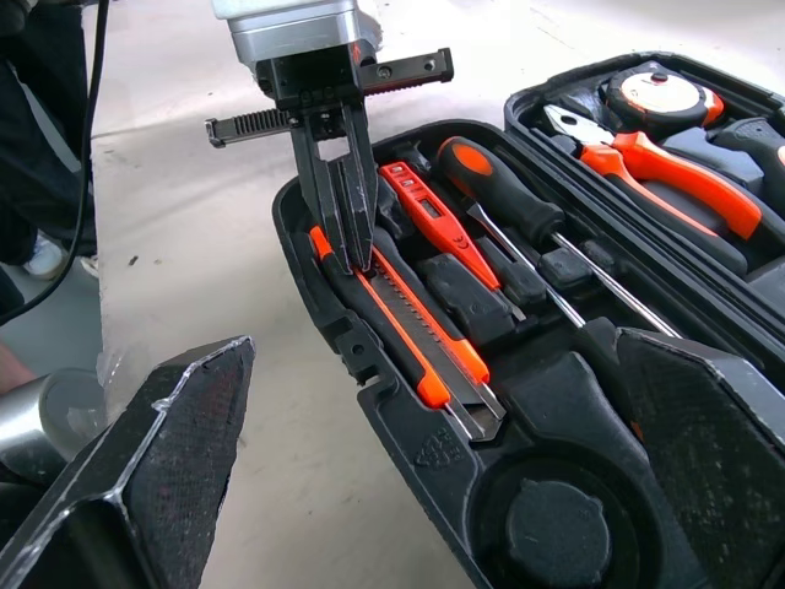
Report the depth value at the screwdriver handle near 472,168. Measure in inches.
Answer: 9.2 in
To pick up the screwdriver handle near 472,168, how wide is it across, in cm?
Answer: 2.1 cm
